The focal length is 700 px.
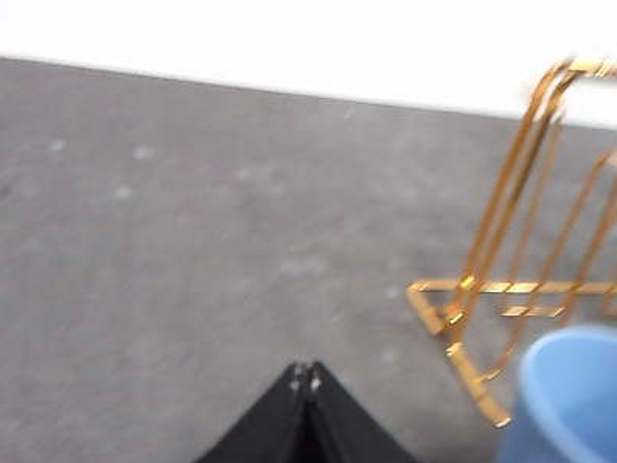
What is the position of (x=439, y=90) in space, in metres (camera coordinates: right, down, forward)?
(0.152, -0.164, 0.823)

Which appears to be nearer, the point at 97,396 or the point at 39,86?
the point at 97,396

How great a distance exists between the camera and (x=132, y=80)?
702 millimetres

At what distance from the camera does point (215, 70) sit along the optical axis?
0.746m

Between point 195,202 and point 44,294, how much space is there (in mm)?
151

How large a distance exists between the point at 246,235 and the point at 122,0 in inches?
13.05

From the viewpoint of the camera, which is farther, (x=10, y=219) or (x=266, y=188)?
(x=266, y=188)

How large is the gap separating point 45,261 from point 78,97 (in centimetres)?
26.8

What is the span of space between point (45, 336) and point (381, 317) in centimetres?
19.3

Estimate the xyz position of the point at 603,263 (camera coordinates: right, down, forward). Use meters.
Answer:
(0.233, 0.025, 0.560)

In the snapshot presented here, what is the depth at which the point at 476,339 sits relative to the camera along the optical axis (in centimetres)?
43.2

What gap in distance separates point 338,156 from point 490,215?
0.259m

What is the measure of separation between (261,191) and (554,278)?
0.229 metres

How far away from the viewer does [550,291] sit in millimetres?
501

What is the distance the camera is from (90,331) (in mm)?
368

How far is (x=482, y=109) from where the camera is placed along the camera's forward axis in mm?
849

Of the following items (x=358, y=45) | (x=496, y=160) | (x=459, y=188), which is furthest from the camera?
(x=358, y=45)

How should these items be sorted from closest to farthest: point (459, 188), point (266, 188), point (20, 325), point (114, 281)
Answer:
point (20, 325), point (114, 281), point (266, 188), point (459, 188)

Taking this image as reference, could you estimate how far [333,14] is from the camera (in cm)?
74.5

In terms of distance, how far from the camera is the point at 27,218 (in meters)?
0.448

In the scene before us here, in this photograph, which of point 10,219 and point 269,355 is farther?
point 10,219

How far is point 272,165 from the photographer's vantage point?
0.596m

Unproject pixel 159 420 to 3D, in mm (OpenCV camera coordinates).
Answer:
(-69, 87, 324)
